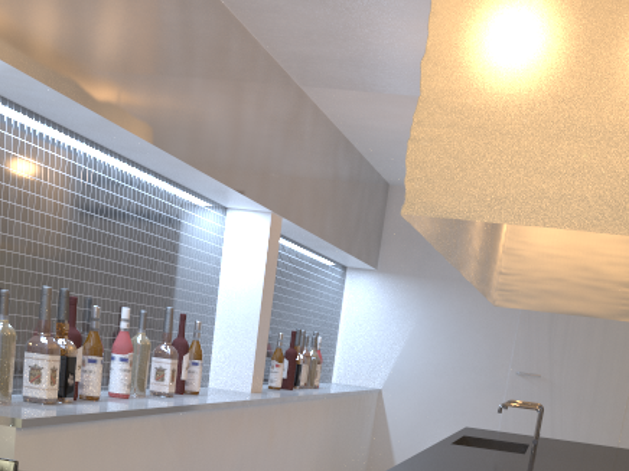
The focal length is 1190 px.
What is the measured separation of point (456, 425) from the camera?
17.0 ft

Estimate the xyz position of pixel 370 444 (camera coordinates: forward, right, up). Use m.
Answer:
(5.23, 0.25, -0.86)

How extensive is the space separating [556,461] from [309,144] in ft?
4.27

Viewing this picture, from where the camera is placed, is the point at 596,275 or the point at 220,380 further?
the point at 596,275

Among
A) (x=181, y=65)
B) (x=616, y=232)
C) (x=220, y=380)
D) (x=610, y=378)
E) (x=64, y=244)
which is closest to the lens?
(x=616, y=232)

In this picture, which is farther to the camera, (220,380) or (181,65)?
(220,380)

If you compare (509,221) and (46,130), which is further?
(46,130)

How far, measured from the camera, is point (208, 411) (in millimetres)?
2711

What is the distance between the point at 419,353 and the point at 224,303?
1.96 m

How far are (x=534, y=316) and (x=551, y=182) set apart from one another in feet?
11.8

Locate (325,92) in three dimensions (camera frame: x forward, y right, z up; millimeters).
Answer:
(3649, 25, 354)

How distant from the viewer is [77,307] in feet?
8.13

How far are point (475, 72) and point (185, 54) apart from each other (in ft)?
3.45

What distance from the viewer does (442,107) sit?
169cm

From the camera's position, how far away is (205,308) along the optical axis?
3.36 metres

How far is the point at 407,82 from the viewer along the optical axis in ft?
11.1

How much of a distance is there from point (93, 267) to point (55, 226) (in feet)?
0.69

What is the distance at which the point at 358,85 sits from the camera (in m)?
3.50

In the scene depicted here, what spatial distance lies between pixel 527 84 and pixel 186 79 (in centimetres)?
111

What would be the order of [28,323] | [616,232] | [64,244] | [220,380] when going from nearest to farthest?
[616,232] → [28,323] → [64,244] → [220,380]

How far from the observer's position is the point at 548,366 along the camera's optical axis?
5.15 m

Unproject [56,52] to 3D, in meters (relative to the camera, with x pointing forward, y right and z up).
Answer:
(2.02, -0.39, 0.26)

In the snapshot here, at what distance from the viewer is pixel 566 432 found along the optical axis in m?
5.10
